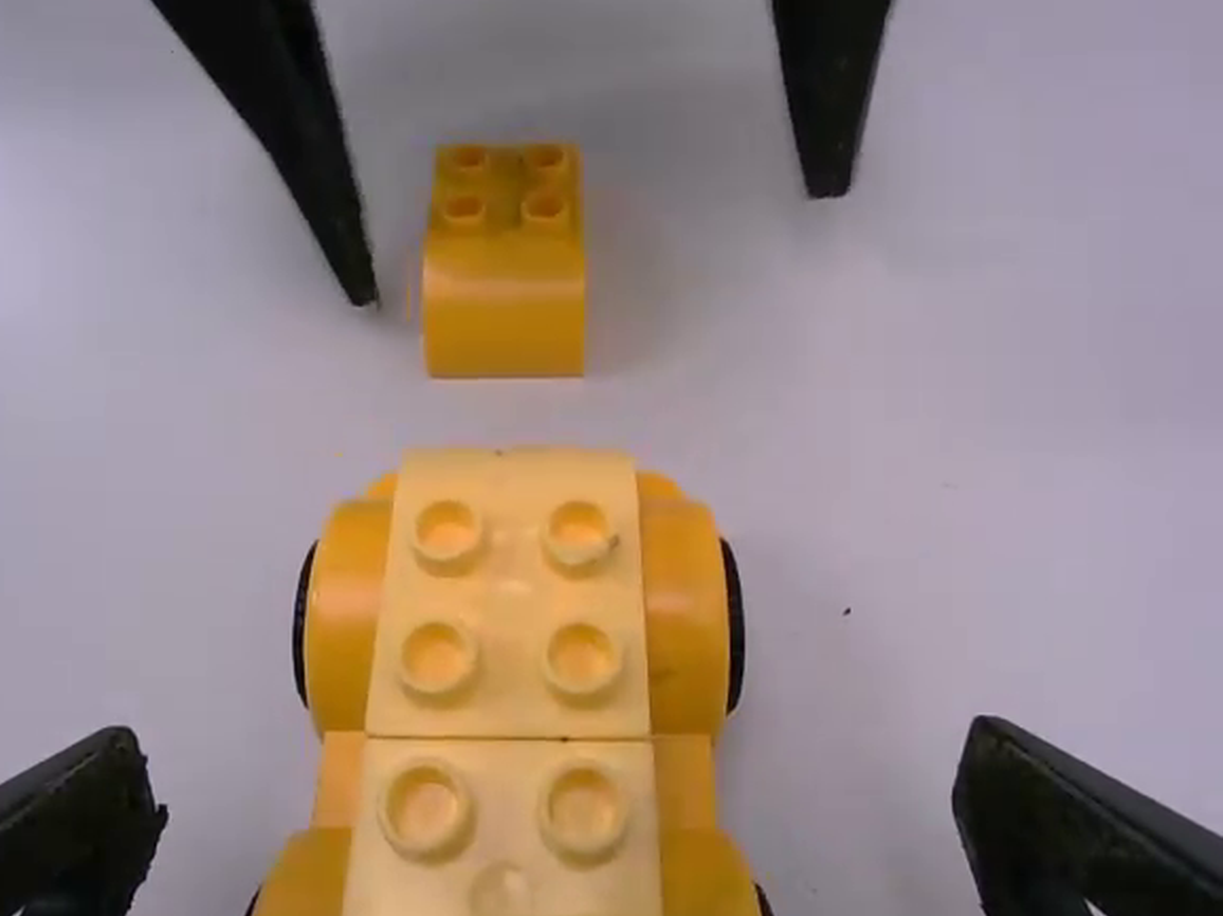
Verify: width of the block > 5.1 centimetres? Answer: No.
